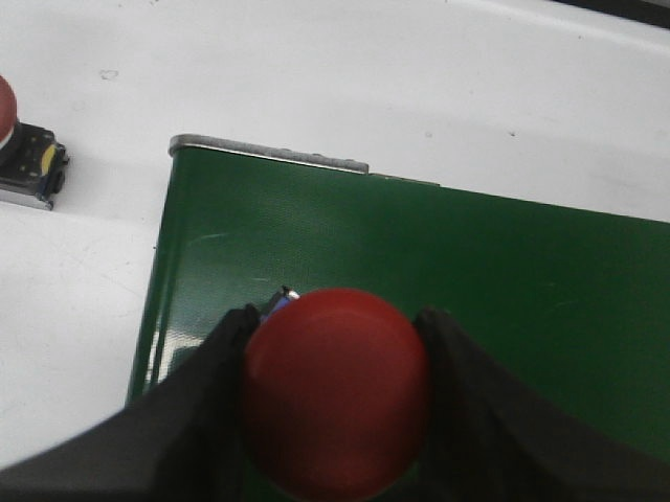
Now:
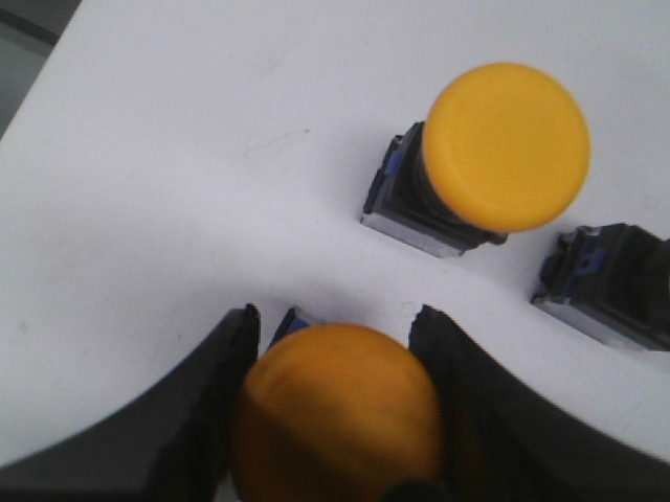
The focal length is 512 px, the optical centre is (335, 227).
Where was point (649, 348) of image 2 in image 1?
[26, 195]
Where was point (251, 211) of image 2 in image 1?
out of view
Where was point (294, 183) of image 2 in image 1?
out of view
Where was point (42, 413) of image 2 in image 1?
out of view
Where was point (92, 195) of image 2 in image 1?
out of view
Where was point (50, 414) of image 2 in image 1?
out of view
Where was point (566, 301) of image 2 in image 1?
out of view
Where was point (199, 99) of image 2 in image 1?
out of view
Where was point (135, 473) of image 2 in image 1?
on the gripper
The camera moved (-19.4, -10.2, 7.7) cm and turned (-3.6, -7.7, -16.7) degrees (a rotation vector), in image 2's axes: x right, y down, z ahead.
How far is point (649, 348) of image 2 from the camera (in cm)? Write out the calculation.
In image 1: (26, 195)
Lens distortion: small
With the camera's turn undone = (26, 195) rotated by (3.6, 7.7, 16.7) degrees = (135, 93)
Disparity in x = 135 - 649 = -514 px
Pixels from centre = 135 - 335 = -200 px
Depth = (focal length × move right - pixels from centre × move ahead) / disparity = (512 × (-19.4) - (-200) × 7.7) / (-514) = (-9932.8 - (-1540)) / (-514) = -8392.8 / (-514) = 16.3 cm
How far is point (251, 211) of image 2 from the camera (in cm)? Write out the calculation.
In image 1: out of view, so can't triangulate
Depth ≈ 18.1 cm
